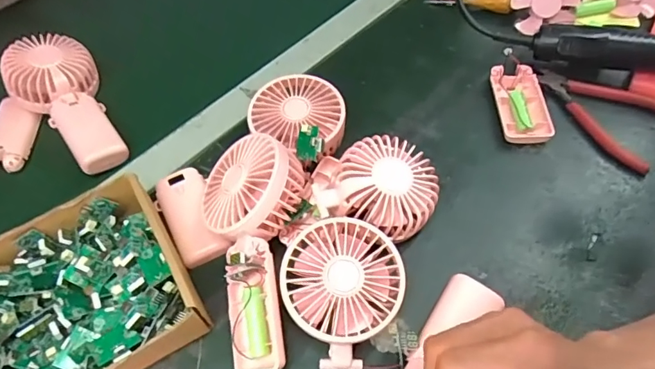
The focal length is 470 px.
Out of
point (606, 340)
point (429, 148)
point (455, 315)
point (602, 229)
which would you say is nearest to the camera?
point (606, 340)

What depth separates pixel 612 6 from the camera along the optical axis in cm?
52.6

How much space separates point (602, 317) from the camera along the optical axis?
1.178 feet

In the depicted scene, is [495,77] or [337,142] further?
[495,77]

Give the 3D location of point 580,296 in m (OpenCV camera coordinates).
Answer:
(0.198, 0.087, 0.371)

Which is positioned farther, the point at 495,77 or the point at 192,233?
the point at 495,77

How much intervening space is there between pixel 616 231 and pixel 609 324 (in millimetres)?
84

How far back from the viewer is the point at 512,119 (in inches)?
17.80

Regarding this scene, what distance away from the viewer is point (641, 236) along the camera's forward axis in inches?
15.56

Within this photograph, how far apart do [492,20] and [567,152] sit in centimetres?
18.3

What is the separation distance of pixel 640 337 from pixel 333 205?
0.226m

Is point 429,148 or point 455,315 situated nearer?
point 455,315

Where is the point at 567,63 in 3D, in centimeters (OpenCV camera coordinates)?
(23.8, -12.0, 47.1)

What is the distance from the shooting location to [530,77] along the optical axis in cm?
47.7

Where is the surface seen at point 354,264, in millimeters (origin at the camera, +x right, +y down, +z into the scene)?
(19, 57, 340)

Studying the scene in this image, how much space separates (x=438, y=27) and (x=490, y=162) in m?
0.195

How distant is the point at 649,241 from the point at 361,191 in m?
0.244

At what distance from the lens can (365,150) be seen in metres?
0.389

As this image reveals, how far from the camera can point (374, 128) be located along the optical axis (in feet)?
1.603

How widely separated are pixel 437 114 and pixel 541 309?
0.683ft

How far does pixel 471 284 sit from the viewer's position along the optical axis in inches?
14.45

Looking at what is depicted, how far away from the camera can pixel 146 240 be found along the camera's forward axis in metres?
0.379

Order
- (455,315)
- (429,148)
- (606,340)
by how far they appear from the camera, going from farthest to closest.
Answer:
(429,148)
(455,315)
(606,340)
